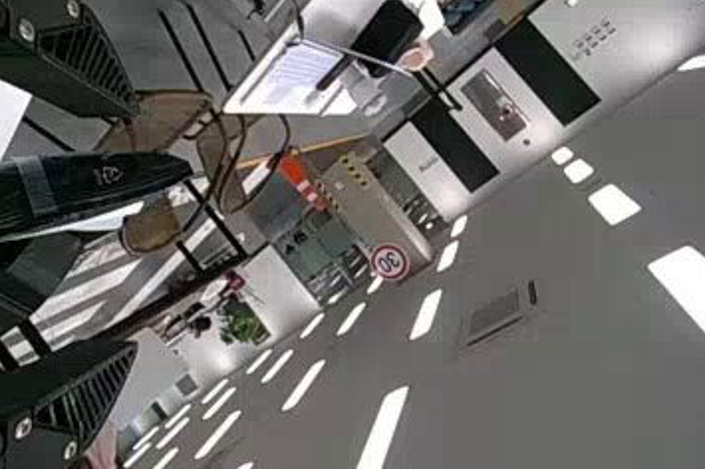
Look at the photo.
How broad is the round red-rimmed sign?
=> approx. 0.43 m
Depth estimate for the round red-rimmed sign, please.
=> approx. 4.96 m
